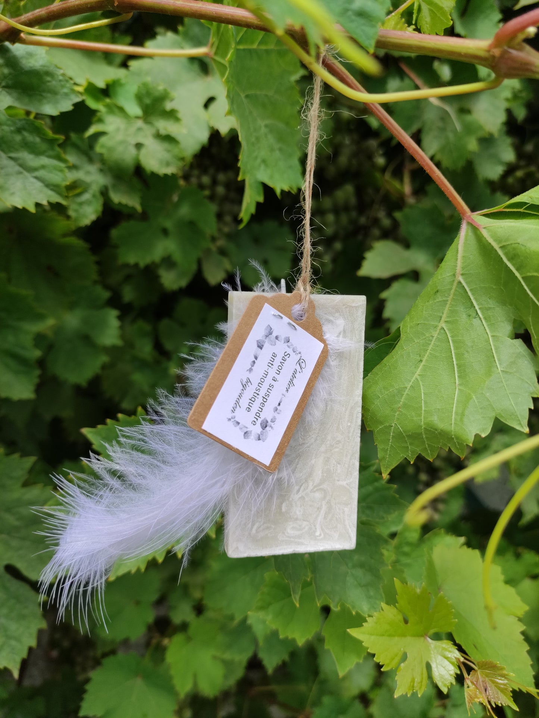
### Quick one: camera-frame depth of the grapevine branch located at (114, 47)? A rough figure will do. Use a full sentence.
In camera coordinates, the grapevine branch located at (114, 47) has a depth of 234 mm.

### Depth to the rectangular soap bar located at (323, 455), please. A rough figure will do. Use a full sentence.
From the lens, the rectangular soap bar located at (323, 455) is about 198 mm away.

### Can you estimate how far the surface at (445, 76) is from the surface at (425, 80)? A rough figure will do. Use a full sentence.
The surface at (425, 80) and the surface at (445, 76) sit about 10 mm from each other.

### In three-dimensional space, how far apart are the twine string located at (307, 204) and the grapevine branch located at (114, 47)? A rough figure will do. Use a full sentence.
The vector from the twine string located at (307, 204) to the grapevine branch located at (114, 47) has a length of 124 mm.

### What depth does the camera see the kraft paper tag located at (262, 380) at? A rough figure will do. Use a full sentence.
The distance between the camera and the kraft paper tag located at (262, 380) comes out to 178 mm.

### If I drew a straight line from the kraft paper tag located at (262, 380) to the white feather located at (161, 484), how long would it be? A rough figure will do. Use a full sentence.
The estimated distance from the white feather located at (161, 484) to the kraft paper tag located at (262, 380) is 48 mm.

